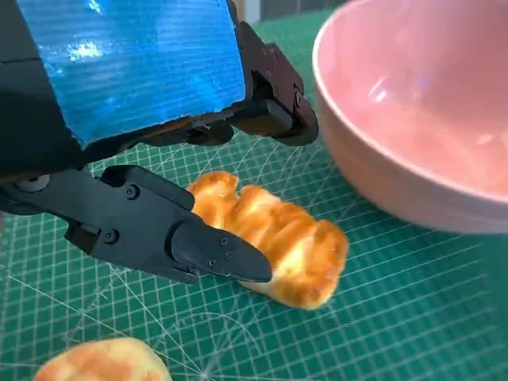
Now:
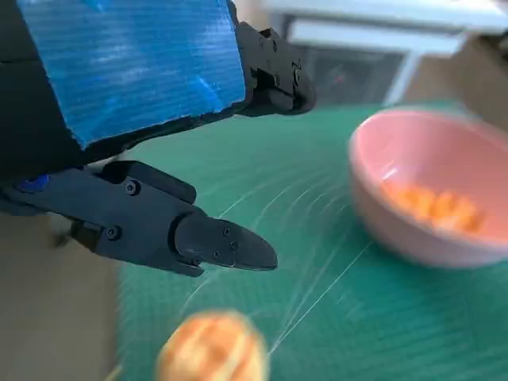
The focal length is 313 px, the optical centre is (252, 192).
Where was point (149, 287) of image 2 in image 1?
[45, 287]
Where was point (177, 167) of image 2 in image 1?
hidden
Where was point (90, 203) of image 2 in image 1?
on the gripper
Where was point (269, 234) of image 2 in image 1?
hidden
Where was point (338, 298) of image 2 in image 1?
hidden
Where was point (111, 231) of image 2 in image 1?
on the gripper
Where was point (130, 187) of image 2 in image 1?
on the gripper
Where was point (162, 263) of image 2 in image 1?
on the gripper
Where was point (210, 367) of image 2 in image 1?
out of view
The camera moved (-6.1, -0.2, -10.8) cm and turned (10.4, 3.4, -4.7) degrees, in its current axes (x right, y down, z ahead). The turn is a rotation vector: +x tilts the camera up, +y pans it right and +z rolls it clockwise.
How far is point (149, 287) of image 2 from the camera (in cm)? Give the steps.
Match in image 1: (45, 287)
Lens distortion: small
With the camera's turn undone = (45, 287) rotated by (-10.4, -3.4, 4.7) degrees = (-10, 339)
Disparity in x = -10 - 149 = -159 px
Pixels from centre = -10 - 252 = -262 px
Depth = (focal length * move right - pixels from centre * move ahead) / disparity = (313 * (-6.1) - (-262) * (-10.8)) / (-159) = (-1909.3 - 2829.6) / (-159) = -4738.9 / (-159) = 29.8 cm
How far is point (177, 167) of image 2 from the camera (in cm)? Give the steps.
Match in image 1: hidden, so can't triangulate
Depth by eye: about 41.1 cm
